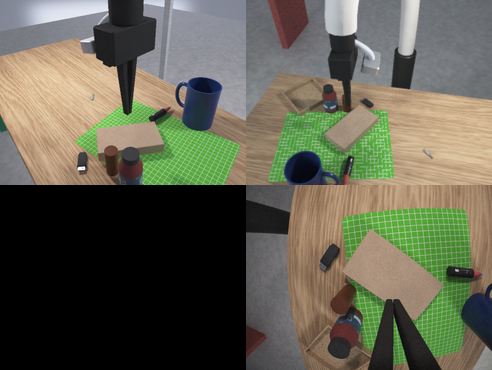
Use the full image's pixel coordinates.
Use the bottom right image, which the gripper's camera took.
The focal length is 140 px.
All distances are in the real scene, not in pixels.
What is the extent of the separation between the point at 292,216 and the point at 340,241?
0.376ft

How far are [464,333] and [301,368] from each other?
6.402 ft

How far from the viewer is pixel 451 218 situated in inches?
7.71

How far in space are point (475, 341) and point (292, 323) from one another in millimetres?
1483

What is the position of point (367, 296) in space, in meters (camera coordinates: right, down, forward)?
(-0.002, 0.033, 0.240)

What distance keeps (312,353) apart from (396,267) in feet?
0.904

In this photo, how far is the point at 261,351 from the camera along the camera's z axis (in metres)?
1.460

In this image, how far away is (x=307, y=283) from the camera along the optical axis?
0.809 ft

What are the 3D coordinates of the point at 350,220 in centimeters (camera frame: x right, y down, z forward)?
(-3.2, -9.3, 21.5)

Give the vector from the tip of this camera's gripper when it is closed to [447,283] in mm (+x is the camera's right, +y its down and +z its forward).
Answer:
(119, -15, 92)

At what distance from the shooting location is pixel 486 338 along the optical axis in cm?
14.5

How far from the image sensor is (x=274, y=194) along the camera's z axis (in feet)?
3.166

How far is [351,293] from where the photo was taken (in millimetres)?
210

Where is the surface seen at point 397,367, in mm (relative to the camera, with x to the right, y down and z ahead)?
(63, 216, 276)

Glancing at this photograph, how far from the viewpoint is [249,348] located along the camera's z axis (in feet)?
3.351

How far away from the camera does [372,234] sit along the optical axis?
19.3 centimetres

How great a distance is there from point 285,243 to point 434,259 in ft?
4.035

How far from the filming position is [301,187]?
20.7 cm

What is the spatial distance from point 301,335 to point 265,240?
1283 mm
